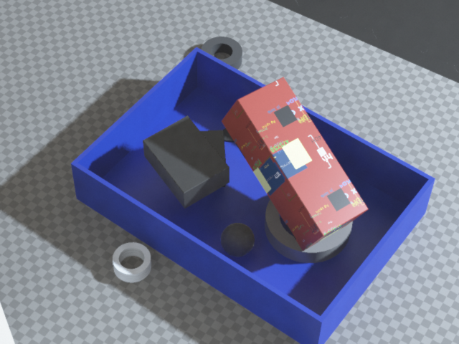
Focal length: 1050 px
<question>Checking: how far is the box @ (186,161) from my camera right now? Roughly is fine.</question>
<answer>130 cm.</answer>
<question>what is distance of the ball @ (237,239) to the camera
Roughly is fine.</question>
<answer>129 cm.</answer>
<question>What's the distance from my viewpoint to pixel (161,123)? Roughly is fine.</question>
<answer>146 cm.</answer>
